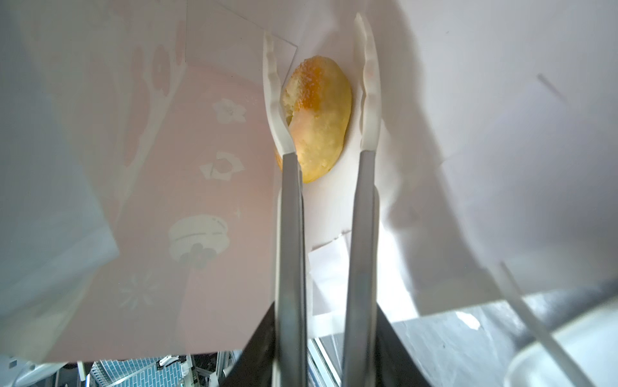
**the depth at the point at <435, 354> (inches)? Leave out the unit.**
6.5

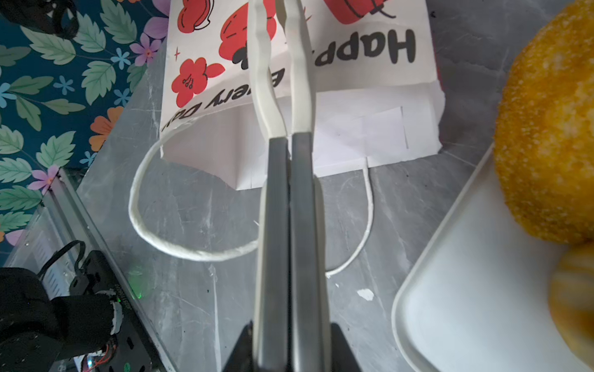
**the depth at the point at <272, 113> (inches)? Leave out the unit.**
3.9

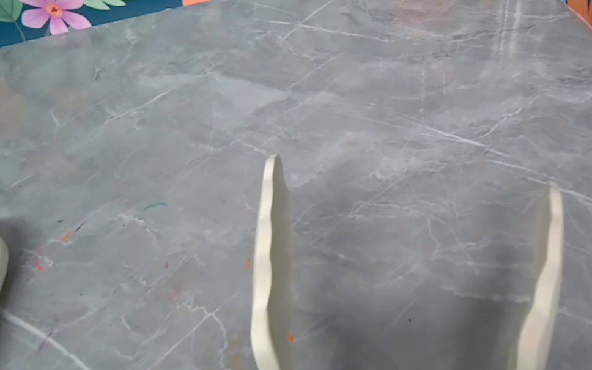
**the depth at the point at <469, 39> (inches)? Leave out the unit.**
11.6

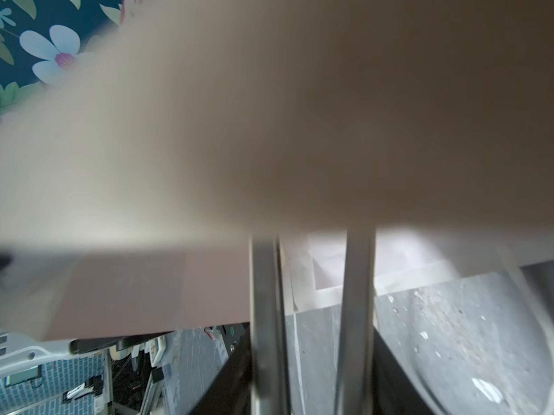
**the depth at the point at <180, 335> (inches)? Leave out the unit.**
22.1

